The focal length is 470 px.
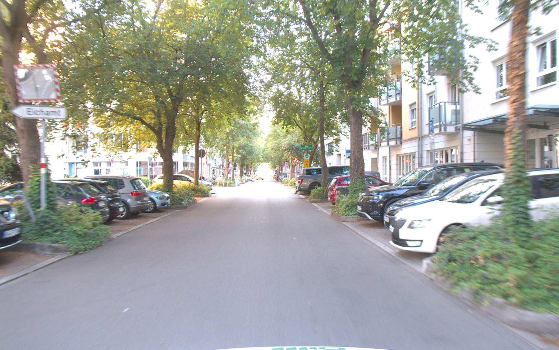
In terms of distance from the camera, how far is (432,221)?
843cm

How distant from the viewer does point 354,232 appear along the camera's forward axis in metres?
13.0

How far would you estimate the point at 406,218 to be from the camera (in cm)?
893

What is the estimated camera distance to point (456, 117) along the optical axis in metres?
21.9

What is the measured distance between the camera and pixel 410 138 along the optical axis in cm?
2990

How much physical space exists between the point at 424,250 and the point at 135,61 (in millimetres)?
13798

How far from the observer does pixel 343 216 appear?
52.3 ft

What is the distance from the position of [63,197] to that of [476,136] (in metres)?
16.7

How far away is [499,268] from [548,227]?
4.65 ft

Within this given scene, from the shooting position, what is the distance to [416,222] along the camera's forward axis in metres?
8.68

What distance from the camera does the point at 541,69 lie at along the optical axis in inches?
641

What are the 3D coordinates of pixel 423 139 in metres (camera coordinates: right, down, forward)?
(8.20, -1.82, 27.62)

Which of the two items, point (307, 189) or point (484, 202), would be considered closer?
point (484, 202)

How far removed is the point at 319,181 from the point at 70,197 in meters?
20.6

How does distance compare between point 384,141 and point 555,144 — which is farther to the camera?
point 384,141

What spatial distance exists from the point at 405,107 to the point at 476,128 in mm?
11302

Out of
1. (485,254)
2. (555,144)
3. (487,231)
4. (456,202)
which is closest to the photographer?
(485,254)

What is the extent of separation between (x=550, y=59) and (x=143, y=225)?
1540 cm

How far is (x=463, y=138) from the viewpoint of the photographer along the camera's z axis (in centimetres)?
2177

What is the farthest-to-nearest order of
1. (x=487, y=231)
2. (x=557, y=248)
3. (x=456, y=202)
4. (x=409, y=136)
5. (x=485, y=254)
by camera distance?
(x=409, y=136) → (x=456, y=202) → (x=487, y=231) → (x=485, y=254) → (x=557, y=248)

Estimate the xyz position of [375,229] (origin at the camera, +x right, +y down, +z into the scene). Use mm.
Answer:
(2582, 1540, 13239)

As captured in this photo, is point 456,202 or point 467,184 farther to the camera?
point 467,184

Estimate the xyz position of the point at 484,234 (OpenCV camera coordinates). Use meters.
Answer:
(2.96, 0.88, 6.97)
